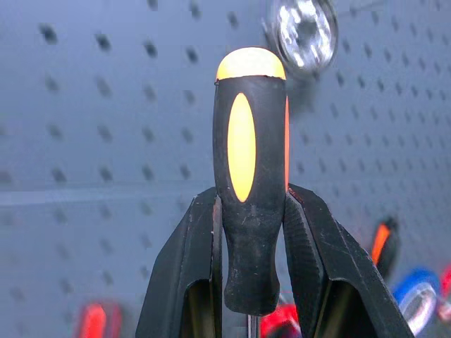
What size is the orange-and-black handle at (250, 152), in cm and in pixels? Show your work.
Actual size ≈ 8.8 cm
Edge pixels: (250, 48), (250, 314)
Size in the image = 314 - 48 = 266 px
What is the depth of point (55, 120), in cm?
15.5
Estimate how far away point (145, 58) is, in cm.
16.2
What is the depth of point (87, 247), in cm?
18.2
